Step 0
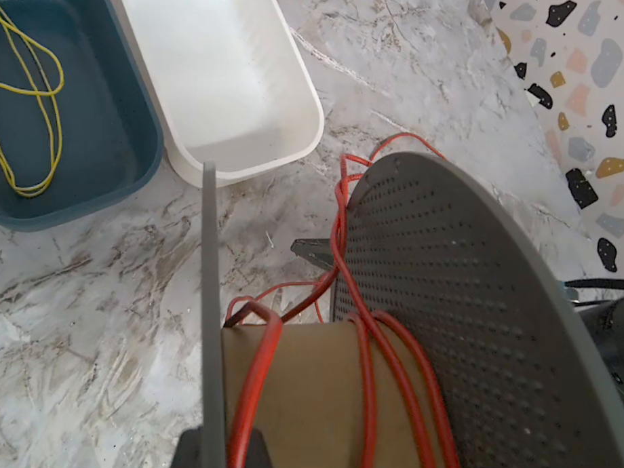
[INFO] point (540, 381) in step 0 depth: 9.7 cm
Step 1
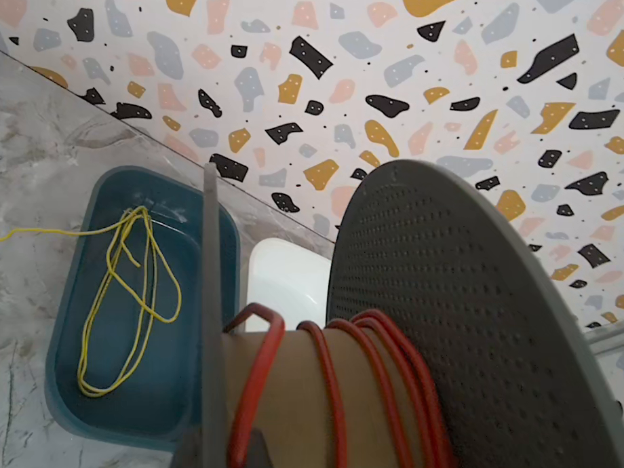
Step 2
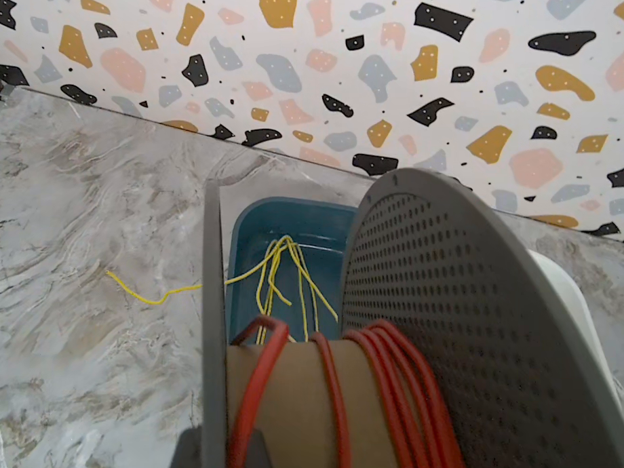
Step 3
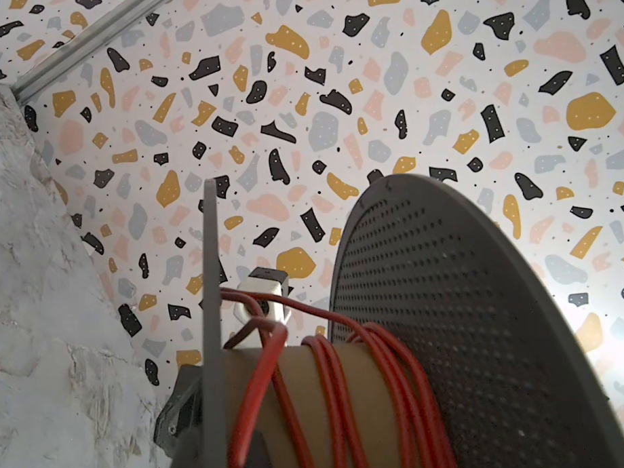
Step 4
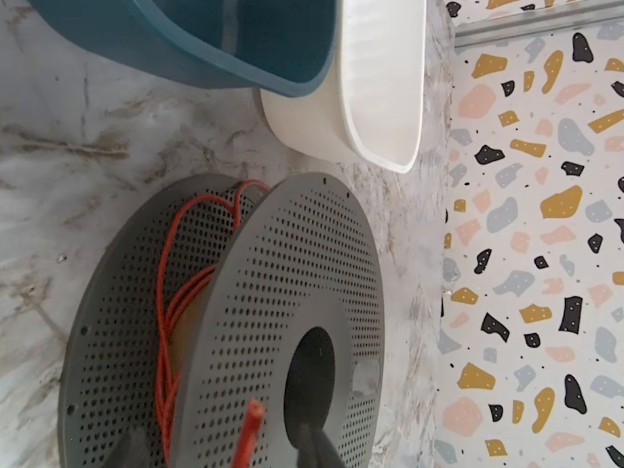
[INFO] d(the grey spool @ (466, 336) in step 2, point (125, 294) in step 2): 39.1 cm
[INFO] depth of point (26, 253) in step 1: 39.6 cm
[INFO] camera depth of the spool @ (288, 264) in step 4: 20.5 cm
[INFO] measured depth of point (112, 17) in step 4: 13.4 cm
